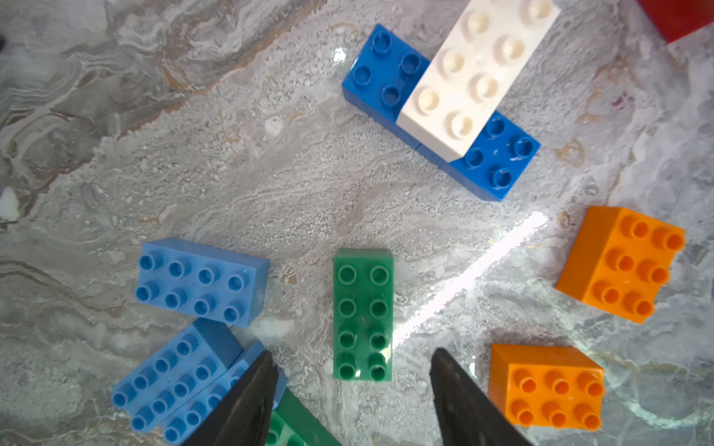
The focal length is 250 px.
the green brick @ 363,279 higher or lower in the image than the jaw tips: higher
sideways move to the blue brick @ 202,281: left 3.1 in
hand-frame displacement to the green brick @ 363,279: right 0.2 in, up 0.2 in, forward 1.6 in
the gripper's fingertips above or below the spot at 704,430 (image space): above
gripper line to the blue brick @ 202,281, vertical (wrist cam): up 0.1 in
